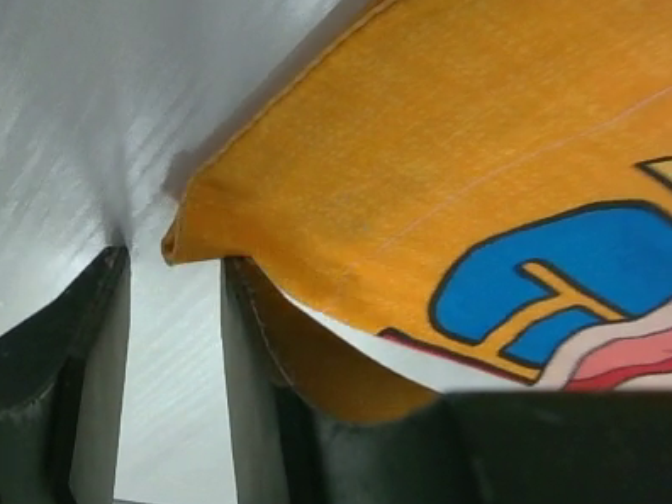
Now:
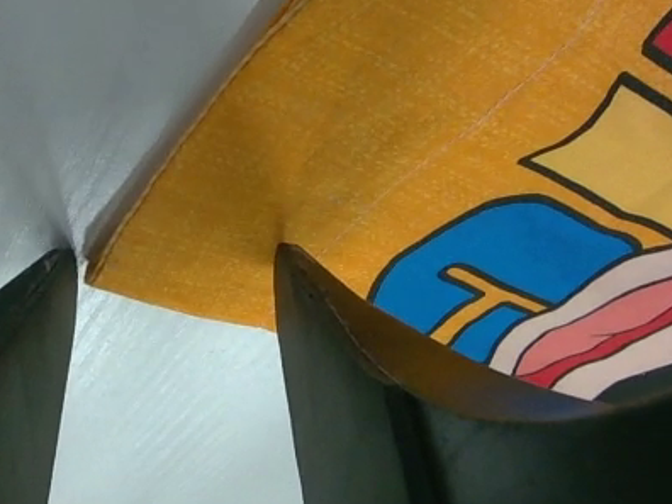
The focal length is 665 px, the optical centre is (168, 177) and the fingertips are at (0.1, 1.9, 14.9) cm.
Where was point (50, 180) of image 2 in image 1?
[114, 148]
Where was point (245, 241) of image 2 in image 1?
[318, 213]
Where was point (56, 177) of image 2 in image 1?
[123, 140]
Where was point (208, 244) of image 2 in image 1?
[279, 211]
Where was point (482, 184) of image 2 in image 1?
[589, 184]
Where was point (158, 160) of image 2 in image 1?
[243, 120]
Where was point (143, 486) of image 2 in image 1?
[170, 440]
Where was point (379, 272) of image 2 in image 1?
[454, 260]
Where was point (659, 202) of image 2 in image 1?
out of view
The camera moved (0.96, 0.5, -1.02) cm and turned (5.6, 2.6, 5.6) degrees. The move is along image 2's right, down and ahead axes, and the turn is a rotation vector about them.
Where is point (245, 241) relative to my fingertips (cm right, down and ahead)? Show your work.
Match in image 1: (318, 213)
Lens distortion: small
Corrected for the turn = (318, 213) rotated by (-5.6, -2.6, -5.6) degrees = (294, 265)
Parallax in x = 294 - 245 = 49 px
Pixels from centre = 294 - 168 = 126 px
Depth = (focal length × move right - pixels from centre × move ahead) / parallax = (665 × 0.96 - 126 × (-1.02)) / 49 = (638.4 - (-128.52)) / 49 = 766.92 / 49 = 15.7 cm
Right of the camera = (x - centre x) × depth / focal length = (245 - 168) × 15.7 / 665 = 1.8 cm
Down from the camera = (y - centre y) × depth / focal length = (241 - 177) × 15.7 / 665 = 1.5 cm
Offset = (right, down, depth) - fingertips = (1.8, 1.5, 15.7) - (0.1, 1.9, 14.9) = (1.7, -0.4, 0.8) cm
Between the fingers? maybe
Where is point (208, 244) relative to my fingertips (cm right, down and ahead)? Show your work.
Match in image 1: (279, 211)
Lens distortion: small
Corrected for the turn = (279, 211) rotated by (-5.6, -2.6, -5.6) degrees = (255, 267)
Parallax in x = 255 - 208 = 47 px
Pixels from centre = 255 - 168 = 87 px
Depth = (focal length × move right - pixels from centre × move ahead) / parallax = (665 × 0.96 - 87 × (-1.02)) / 47 = (638.4 - (-88.74)) / 47 = 727.14 / 47 = 15.5 cm
Right of the camera = (x - centre x) × depth / focal length = (208 - 168) × 15.5 / 665 = 0.9 cm
Down from the camera = (y - centre y) × depth / focal length = (244 - 177) × 15.5 / 665 = 1.6 cm
Offset = (right, down, depth) - fingertips = (0.9, 1.6, 15.5) - (0.1, 1.9, 14.9) = (0.8, -0.3, 0.6) cm
Between the fingers? maybe
